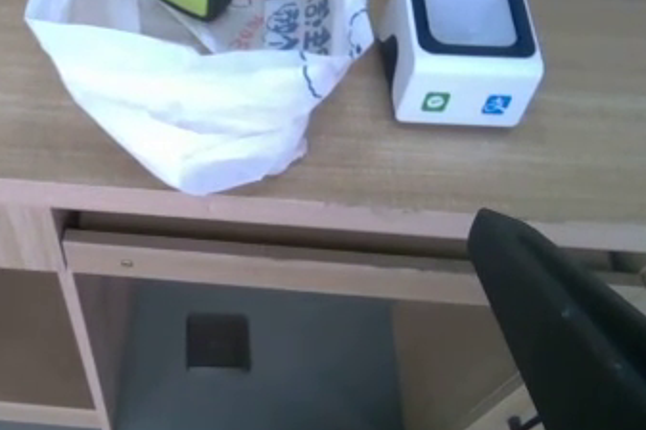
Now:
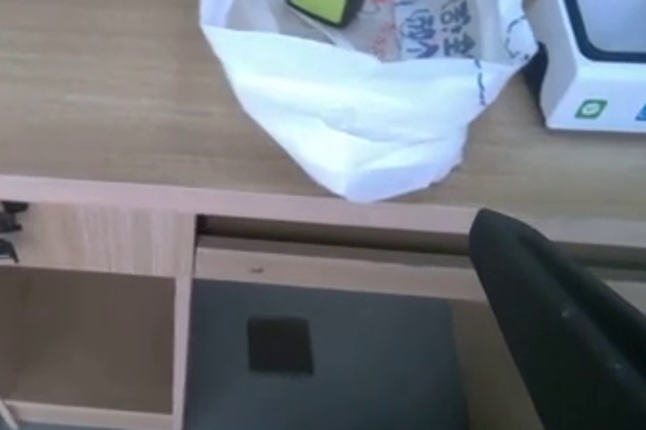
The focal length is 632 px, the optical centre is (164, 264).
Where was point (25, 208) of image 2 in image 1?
out of view
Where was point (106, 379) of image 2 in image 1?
[34, 375]
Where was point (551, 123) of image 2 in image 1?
[399, 116]
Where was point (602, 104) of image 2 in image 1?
[446, 97]
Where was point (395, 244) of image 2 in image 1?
[263, 238]
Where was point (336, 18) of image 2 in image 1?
[202, 12]
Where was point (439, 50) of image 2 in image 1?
[299, 44]
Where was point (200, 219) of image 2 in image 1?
[67, 213]
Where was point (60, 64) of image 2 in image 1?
out of view
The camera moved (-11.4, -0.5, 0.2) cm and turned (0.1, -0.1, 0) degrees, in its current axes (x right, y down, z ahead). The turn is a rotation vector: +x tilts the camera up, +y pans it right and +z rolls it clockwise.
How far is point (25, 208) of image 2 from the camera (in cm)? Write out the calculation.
Same point in image 1: out of view, so can't triangulate
Estimated depth ≈ 50.5 cm
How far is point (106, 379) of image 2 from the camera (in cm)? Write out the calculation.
Same point in image 1: (34, 375)
Lens distortion: small
Corrected for the turn = (34, 375) rotated by (-0.1, 0.1, 0) degrees = (35, 376)
Parallax in x = 35 - 106 = -71 px
Pixels from centre = 35 - 164 = -129 px
Depth = (focal length · move right - pixels from centre · move ahead) / parallax = (632 · (-11.4) - (-129) · 0.2) / (-71) = (-7204.8 - (-25.8)) / (-71) = -7179 / (-71) = 101.1 cm
